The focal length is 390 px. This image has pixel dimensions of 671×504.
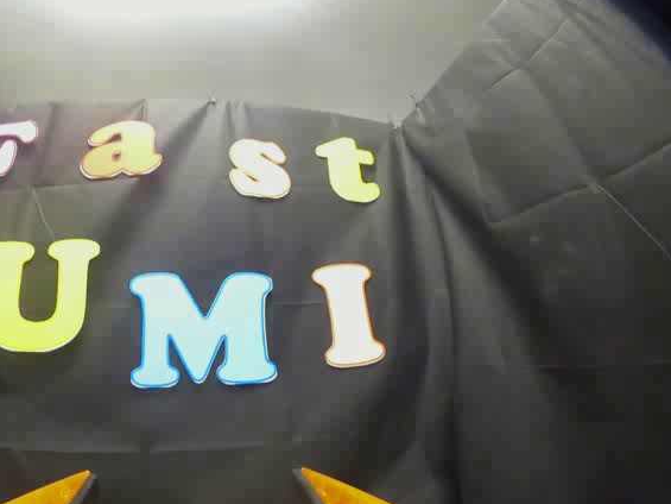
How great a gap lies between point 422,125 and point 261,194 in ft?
2.190

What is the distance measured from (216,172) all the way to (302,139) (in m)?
0.326

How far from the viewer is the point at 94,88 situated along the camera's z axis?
2.203m

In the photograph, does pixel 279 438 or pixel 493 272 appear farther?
pixel 493 272

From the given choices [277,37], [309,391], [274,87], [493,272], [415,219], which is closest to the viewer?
[309,391]

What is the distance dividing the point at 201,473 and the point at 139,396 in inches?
9.88

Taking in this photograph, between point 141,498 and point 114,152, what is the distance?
108.0 centimetres

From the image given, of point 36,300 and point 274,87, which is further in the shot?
point 274,87

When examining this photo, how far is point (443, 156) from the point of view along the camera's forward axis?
1192 mm

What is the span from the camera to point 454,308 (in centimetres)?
103.6

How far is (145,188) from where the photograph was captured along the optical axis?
3.135 ft

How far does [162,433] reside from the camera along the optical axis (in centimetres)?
69.8

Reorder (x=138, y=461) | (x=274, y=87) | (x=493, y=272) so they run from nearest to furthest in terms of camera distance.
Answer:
(x=138, y=461) < (x=493, y=272) < (x=274, y=87)

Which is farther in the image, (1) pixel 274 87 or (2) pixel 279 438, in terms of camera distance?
(1) pixel 274 87

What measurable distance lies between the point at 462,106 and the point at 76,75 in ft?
8.208

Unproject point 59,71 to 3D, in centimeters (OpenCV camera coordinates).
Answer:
(-172.6, -163.4, 200.9)

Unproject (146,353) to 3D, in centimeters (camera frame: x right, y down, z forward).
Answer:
(-41.6, 25.7, 76.4)

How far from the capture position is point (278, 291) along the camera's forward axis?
3.094ft

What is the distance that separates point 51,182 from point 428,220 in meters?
1.103

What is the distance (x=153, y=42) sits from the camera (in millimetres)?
2023

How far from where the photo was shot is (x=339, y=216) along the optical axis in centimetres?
111.2

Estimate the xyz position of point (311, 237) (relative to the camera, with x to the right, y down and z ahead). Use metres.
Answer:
(-0.062, -0.045, 1.049)

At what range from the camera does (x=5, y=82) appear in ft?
6.259
